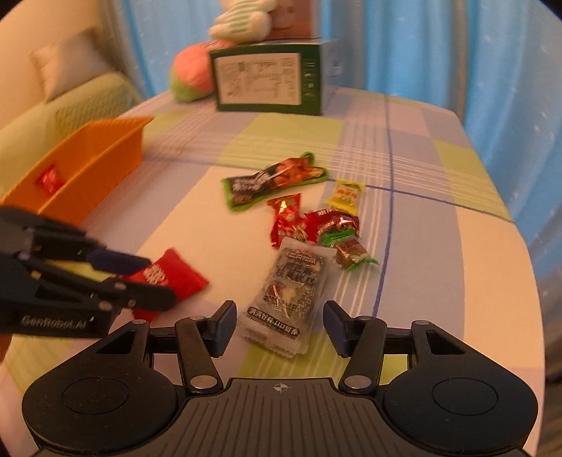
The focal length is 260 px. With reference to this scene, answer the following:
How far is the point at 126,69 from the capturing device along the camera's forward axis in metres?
1.071

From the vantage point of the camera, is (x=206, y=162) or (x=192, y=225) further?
(x=206, y=162)

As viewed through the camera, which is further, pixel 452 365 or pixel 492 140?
pixel 492 140

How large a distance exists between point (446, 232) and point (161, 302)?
254 millimetres

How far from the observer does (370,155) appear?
1.023ft

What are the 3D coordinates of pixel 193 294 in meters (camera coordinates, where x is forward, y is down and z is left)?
(0.195, 0.039, 0.068)

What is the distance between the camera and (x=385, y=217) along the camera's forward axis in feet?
0.783

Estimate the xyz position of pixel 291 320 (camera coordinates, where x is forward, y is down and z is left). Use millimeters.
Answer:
(156, 47, -7)

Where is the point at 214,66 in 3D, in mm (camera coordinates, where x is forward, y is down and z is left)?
(385, -317, 118)

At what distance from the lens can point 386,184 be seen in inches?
10.71

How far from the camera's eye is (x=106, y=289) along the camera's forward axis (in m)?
0.120

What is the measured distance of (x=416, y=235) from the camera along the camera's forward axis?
22.2cm

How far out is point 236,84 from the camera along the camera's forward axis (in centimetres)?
40.0

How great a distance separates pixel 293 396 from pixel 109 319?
103mm

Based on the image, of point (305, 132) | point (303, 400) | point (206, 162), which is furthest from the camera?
point (305, 132)

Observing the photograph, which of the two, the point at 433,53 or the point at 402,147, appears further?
the point at 433,53

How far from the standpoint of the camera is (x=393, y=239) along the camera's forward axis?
0.220 metres

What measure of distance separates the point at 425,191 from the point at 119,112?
1.357 m

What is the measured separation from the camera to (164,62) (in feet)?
3.216

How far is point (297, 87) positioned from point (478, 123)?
0.493 meters

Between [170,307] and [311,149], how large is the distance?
256 mm

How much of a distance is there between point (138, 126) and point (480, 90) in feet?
2.345

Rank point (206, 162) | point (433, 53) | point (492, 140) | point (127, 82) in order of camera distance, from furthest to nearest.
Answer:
point (127, 82) → point (492, 140) → point (433, 53) → point (206, 162)
